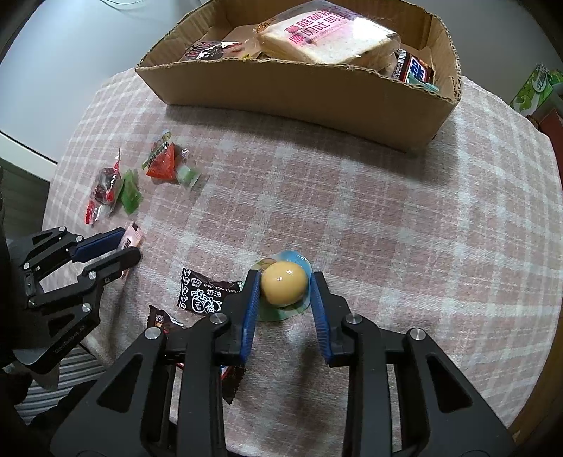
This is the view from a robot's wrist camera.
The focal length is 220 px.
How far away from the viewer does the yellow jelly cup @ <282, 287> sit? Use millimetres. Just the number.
113

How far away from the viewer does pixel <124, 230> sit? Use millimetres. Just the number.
157

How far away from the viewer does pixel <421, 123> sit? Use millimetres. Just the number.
98

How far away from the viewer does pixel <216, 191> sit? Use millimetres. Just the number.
154

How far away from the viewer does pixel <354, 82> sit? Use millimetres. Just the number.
90

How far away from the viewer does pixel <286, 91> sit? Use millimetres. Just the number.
119

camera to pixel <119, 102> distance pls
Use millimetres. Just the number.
222

